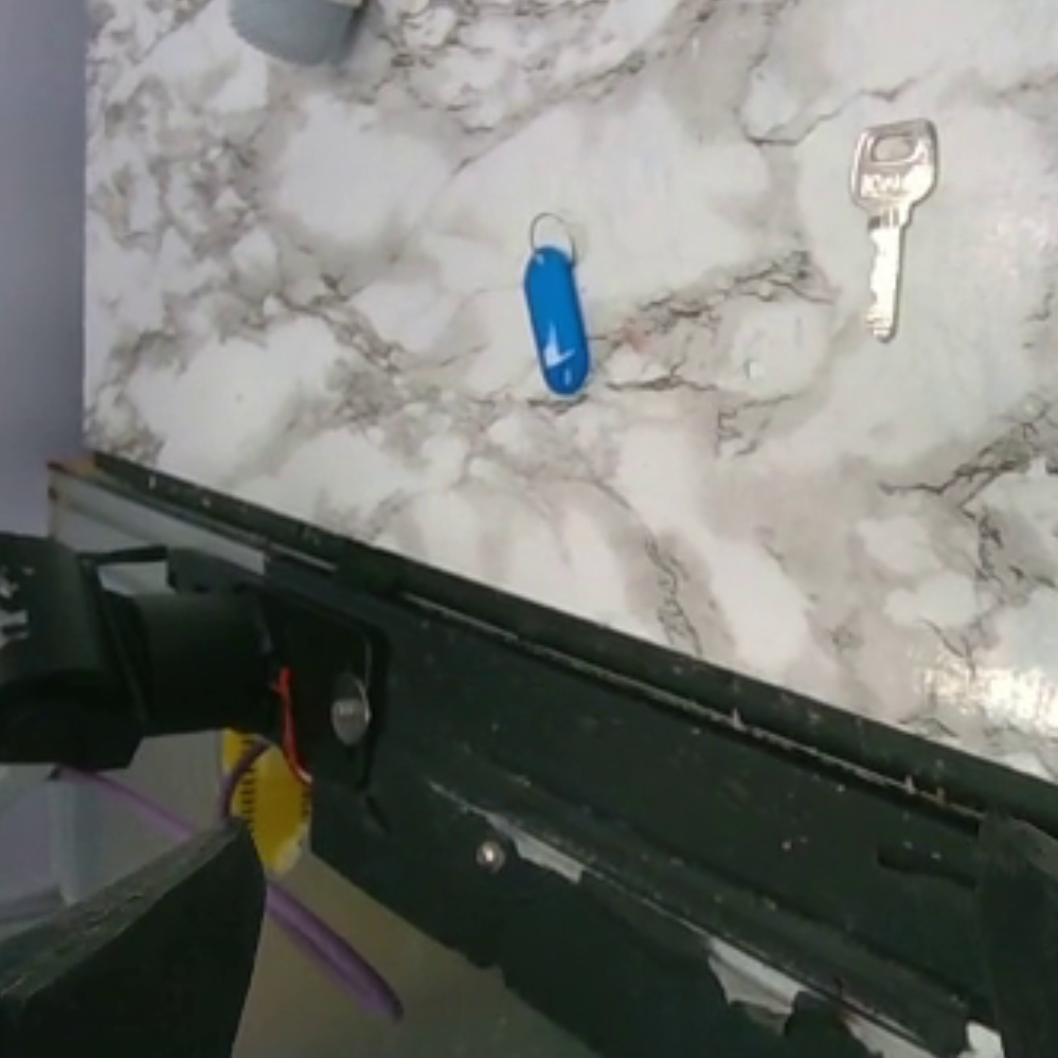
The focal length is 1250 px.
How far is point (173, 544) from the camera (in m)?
0.65
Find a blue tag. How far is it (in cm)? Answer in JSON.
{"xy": [548, 278], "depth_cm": 40.6}
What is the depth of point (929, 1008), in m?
0.33
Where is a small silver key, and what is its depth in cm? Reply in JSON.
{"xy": [894, 176], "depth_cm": 31.3}
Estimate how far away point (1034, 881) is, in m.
0.13
